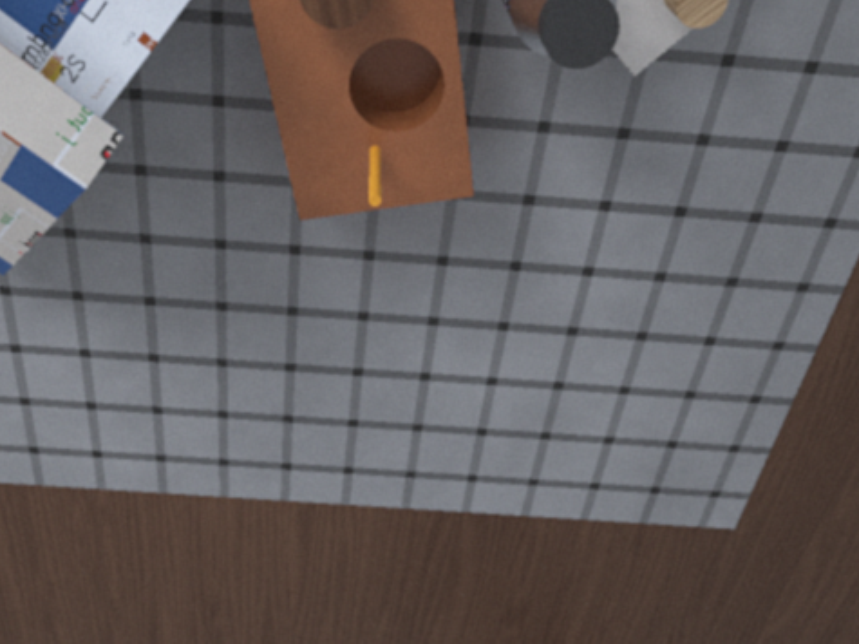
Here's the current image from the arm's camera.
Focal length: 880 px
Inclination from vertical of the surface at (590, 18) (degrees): 90°
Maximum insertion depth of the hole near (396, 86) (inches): 1.1in
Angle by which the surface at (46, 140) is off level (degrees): 52°
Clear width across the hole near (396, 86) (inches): 1.9in
